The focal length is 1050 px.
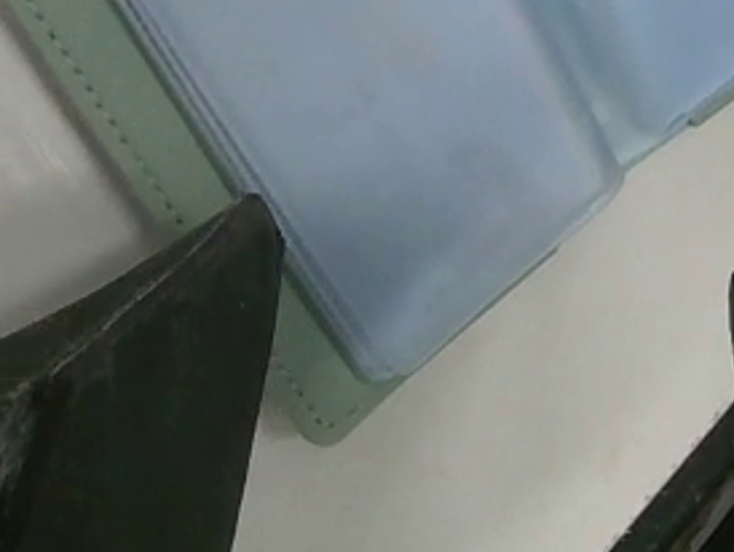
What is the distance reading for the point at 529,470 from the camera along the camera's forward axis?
0.704ft

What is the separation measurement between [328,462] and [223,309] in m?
0.059

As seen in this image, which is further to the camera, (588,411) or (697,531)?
(697,531)

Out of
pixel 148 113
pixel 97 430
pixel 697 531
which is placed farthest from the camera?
pixel 697 531

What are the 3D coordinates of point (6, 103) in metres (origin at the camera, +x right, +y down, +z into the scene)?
(-0.050, -0.025, 0.155)

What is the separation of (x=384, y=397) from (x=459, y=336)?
0.019 m

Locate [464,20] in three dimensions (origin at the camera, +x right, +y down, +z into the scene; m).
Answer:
(0.017, -0.045, 0.181)

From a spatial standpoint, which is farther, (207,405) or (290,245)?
(290,245)

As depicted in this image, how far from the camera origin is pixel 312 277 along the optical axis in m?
0.175

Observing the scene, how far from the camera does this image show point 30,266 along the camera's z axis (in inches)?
6.35

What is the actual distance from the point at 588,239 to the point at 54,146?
0.339 feet

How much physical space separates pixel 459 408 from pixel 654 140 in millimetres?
66

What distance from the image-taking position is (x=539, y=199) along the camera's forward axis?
0.193 metres

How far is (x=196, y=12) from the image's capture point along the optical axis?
16.4 cm

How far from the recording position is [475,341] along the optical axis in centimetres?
20.2

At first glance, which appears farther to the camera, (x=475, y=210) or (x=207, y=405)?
(x=475, y=210)

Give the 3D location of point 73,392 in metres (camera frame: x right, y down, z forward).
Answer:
(-0.026, 0.010, 0.101)

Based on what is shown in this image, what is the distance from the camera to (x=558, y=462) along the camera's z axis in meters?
0.219

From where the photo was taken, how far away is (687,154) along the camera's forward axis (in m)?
0.220

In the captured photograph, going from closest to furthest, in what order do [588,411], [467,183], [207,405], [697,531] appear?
[207,405] → [467,183] → [588,411] → [697,531]

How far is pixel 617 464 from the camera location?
0.745 ft

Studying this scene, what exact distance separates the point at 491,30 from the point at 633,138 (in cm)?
4.0
